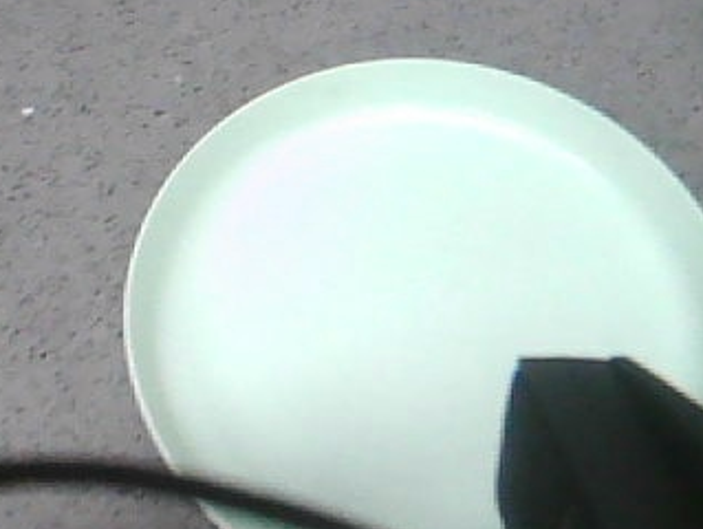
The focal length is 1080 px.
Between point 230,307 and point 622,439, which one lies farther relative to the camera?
point 230,307

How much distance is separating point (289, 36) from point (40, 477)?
0.904 ft

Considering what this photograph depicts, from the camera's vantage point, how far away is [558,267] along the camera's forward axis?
35.5cm

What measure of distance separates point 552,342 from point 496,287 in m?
0.024

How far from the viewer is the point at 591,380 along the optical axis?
10.7 centimetres

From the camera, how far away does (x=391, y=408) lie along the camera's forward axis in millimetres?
332

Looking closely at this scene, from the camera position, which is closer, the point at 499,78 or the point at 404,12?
the point at 499,78

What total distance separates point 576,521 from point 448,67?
0.288m

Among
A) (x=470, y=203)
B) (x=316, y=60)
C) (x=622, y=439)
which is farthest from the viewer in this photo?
(x=316, y=60)

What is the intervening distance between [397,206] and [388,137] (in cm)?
2.6

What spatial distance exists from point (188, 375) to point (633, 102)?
0.603ft

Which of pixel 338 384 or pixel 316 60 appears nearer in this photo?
pixel 338 384

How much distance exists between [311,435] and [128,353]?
59mm

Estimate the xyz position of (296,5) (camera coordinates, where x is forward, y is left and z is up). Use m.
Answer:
(0.406, 0.021, 0.099)

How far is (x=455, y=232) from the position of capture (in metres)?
0.359

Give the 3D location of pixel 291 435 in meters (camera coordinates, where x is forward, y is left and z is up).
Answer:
(0.326, 0.018, -0.050)

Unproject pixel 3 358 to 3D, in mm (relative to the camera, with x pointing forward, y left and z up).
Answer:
(337, 110, -30)

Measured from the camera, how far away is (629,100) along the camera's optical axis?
0.390 m

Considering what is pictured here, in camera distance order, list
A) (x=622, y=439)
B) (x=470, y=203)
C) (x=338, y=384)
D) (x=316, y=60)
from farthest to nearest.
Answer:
(x=316, y=60) > (x=470, y=203) > (x=338, y=384) > (x=622, y=439)

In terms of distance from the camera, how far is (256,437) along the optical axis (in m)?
0.325

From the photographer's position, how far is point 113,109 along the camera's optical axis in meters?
0.381

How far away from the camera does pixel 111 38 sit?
1.301ft

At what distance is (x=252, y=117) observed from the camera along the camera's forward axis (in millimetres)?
358
